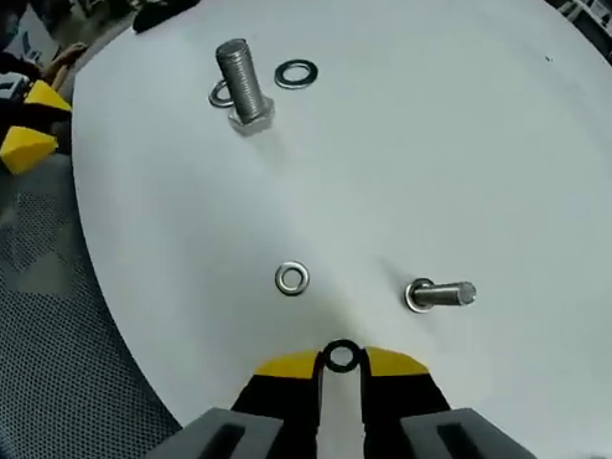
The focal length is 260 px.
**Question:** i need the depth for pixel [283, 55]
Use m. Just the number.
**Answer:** 0.198

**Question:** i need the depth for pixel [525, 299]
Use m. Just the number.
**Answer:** 0.133

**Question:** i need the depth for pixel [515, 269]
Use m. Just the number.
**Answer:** 0.139

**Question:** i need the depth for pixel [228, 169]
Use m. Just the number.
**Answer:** 0.171

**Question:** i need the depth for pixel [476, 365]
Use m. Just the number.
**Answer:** 0.127

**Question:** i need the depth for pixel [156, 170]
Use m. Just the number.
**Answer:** 0.177

